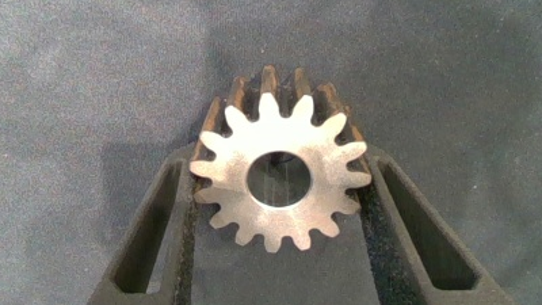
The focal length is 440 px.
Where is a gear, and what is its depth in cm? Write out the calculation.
Pixel: (277, 134)
Edge pixels: (197, 175), (347, 168)
Size in the image = sqrt((347 - 197)^2 + (175 - 168)^2) = 150 px
Real size ≈ 3.5 cm
Distance = focal length * real size / size in the image = 440 * 3.5 / 150 = 10.3 cm
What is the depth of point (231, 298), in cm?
15.3
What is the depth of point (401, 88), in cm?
11.3
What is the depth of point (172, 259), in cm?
8.1
